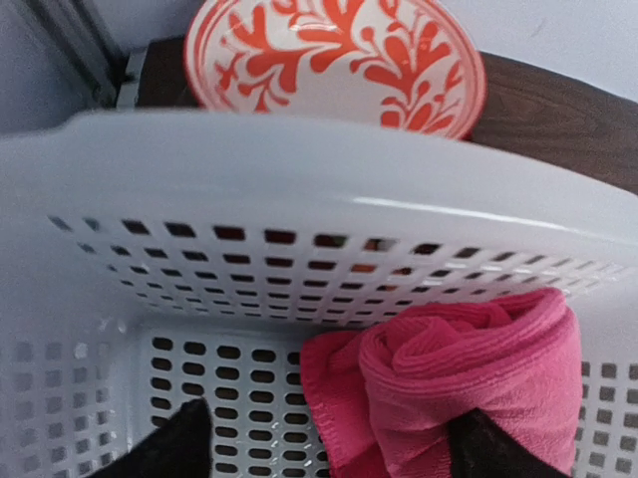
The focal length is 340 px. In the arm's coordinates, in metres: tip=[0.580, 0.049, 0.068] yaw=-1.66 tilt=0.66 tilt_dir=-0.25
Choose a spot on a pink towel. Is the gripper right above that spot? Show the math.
Pink towel: at (384, 387)
Spot straight below the gripper: (321, 402)
Offset right in the picture ≈ 0.013 m
Offset up in the picture ≈ 0.013 m
Picture right, in the arm's axes = (cos(yaw), sin(yaw)) = (cos(-1.66), sin(-1.66)) = (-0.089, -0.996)
Picture up, in the arm's axes = (-sin(yaw), cos(yaw)) = (0.996, -0.089)
Move = offset right · picture right + offset up · picture up = 0.013 · (-0.089, -0.996) + 0.013 · (0.996, -0.089) = (0.012, -0.014) m
Target = tip + move = (0.580, 0.049) + (0.012, -0.014) = (0.592, 0.035) m
Length of the move = √(0.012² + (-0.014)²) = 0.018 m
Lined up (within 0.02 m)? 0.018 < 0.02, so yes
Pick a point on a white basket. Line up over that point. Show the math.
White basket: at (154, 293)
Spot straight below the gripper: (321, 402)
Offset right in the picture ≈ -0.061 m
Offset up in the picture ≈ 0.040 m
Picture right, in the arm's axes = (cos(yaw), sin(yaw)) = (cos(-1.66), sin(-1.66)) = (-0.089, -0.996)
Picture up, in the arm's axes = (-sin(yaw), cos(yaw)) = (0.996, -0.089)
Move = offset right · picture right + offset up · picture up = -0.061 · (-0.089, -0.996) + 0.040 · (0.996, -0.089) = (0.045, 0.057) m
Target = tip + move = (0.580, 0.049) + (0.045, 0.057) = (0.625, 0.106) m
Length of the move = √(0.045² + 0.057²) = 0.073 m
Lined up already (within 0.02 m)? 0.073 ≥ 0.02, so no
